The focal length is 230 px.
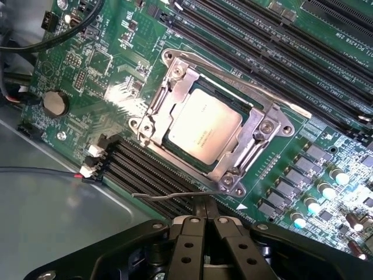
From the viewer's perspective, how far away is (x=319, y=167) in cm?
15.1

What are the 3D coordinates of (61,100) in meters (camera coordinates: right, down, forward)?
(-0.099, -0.034, 0.181)

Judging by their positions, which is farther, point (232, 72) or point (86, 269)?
point (232, 72)

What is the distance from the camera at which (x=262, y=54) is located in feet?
0.46

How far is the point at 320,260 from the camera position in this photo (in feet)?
0.26

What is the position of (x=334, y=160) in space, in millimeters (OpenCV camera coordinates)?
(98, 11, 149)

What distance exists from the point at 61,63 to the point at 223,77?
0.13 metres

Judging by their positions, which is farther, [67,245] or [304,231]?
[304,231]

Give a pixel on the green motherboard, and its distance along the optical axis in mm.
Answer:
(88, 81), 177 mm

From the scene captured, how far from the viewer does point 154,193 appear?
18.6 centimetres

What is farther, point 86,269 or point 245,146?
point 245,146

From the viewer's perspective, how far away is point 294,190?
0.16 metres

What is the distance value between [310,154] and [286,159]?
1.6 centimetres

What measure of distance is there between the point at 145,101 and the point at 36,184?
100 mm

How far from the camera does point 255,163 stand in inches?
6.36

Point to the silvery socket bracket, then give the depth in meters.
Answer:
(256, 137), 0.152 meters

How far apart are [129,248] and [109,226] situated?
0.09m

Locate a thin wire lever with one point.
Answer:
(175, 195)

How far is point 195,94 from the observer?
0.500 ft

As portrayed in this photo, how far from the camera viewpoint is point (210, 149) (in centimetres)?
15.9

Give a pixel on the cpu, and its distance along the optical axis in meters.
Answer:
(204, 125), 0.156 meters
